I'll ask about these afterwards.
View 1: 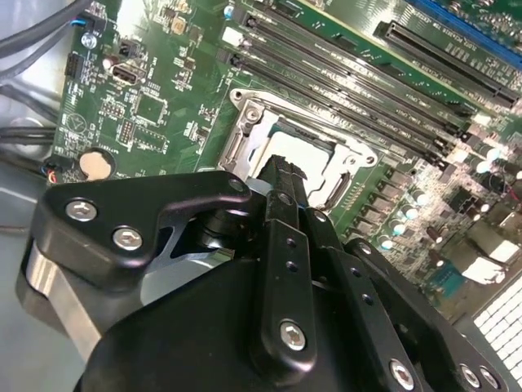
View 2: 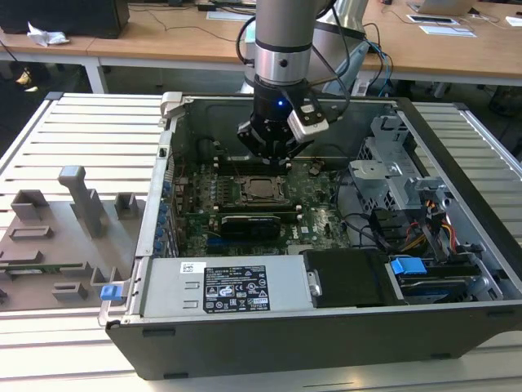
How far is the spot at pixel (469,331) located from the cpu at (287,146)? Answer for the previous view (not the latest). Approx. 7.2 in.
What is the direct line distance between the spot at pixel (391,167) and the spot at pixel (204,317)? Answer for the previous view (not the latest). Approx. 7.2 in.
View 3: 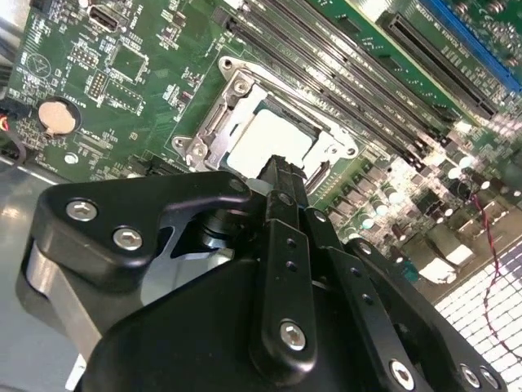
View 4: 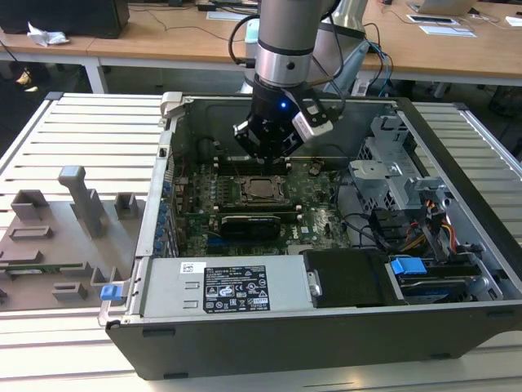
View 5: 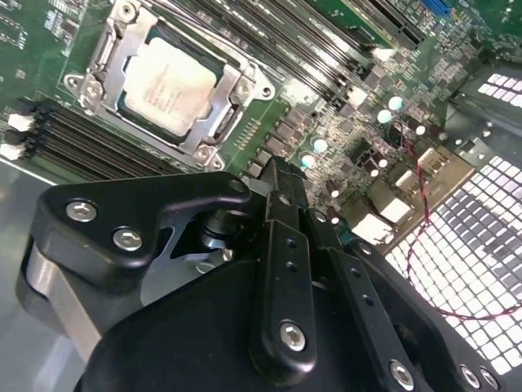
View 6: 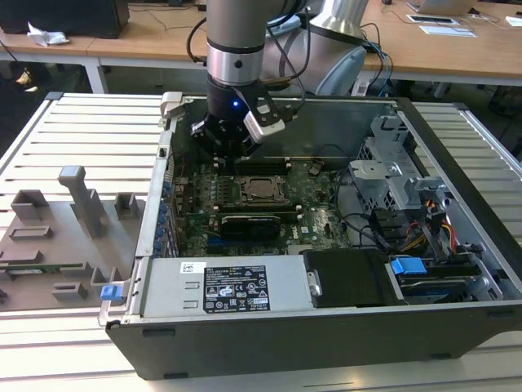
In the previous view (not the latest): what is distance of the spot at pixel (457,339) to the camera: Approx. 3.4 in.
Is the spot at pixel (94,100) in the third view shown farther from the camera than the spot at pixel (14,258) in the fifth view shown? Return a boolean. True
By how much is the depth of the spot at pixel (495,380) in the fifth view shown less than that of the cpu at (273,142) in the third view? 4.6 in.
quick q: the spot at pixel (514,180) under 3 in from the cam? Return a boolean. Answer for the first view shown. False
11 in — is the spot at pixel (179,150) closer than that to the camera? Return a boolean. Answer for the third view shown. True
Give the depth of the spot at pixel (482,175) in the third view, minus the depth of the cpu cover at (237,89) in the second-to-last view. 1.6 in.
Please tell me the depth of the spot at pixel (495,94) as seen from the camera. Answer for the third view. Approx. 7.6 in.
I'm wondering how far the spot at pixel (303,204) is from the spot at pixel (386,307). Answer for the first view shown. Approx. 2.0 in.
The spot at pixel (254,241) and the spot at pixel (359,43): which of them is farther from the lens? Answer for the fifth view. The spot at pixel (359,43).
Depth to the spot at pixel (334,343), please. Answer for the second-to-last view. Approx. 2.9 in.
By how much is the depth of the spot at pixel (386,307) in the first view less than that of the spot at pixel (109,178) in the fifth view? 4.3 in.
